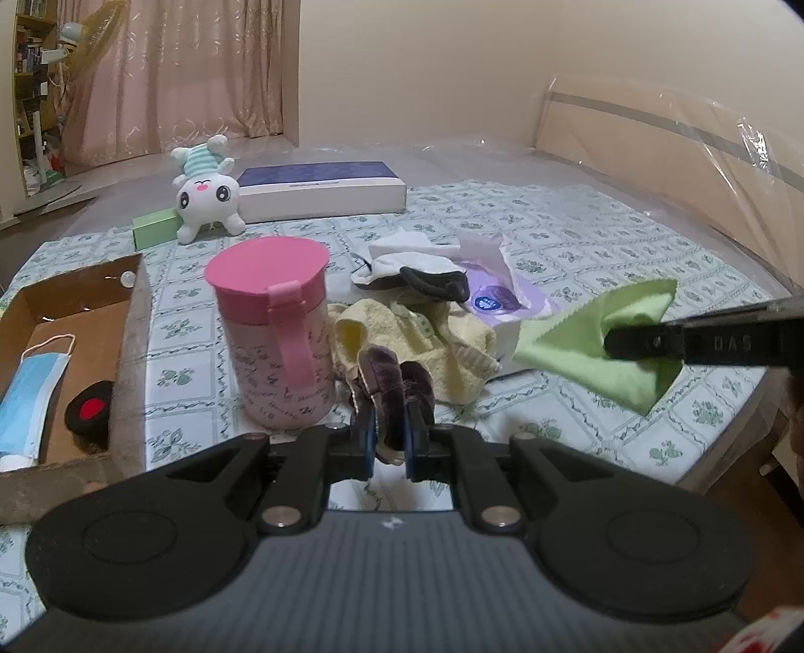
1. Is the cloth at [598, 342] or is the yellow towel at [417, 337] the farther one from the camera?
The yellow towel
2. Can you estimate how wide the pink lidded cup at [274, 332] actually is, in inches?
3.2 inches
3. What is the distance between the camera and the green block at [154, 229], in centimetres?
58.5 centimetres
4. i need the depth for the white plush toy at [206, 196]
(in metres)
0.570 metres
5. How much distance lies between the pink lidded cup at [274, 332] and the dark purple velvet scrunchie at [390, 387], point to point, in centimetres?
12.4 centimetres
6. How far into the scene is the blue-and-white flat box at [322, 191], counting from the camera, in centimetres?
67.9 centimetres
